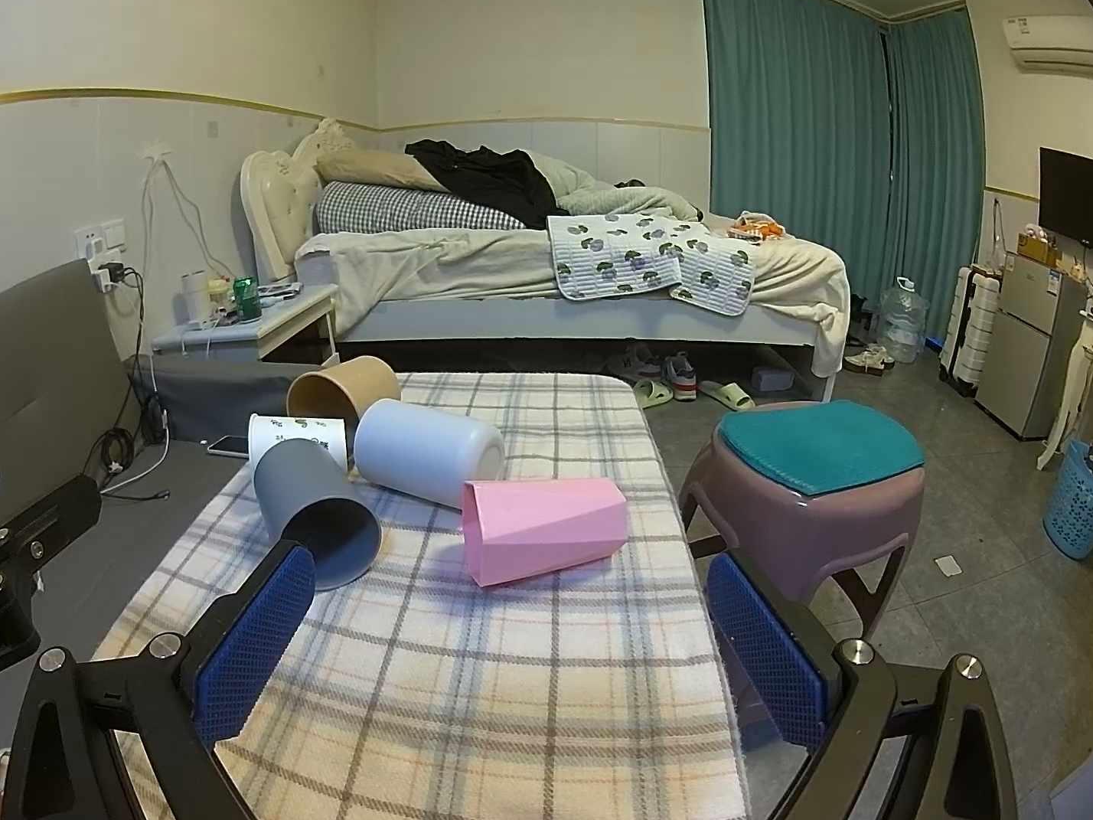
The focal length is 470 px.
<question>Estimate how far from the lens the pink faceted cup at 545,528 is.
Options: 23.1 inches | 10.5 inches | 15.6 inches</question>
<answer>10.5 inches</answer>
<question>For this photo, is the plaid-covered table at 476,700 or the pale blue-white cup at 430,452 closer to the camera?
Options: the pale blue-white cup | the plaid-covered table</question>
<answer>the plaid-covered table</answer>
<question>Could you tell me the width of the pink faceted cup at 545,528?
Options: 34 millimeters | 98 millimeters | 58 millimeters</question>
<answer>58 millimeters</answer>
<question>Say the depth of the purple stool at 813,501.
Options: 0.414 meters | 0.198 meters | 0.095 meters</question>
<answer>0.414 meters</answer>
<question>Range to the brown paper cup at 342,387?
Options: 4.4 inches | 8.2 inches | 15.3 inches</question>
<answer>15.3 inches</answer>
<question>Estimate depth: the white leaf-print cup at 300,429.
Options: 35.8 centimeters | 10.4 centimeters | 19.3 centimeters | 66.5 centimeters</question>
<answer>35.8 centimeters</answer>
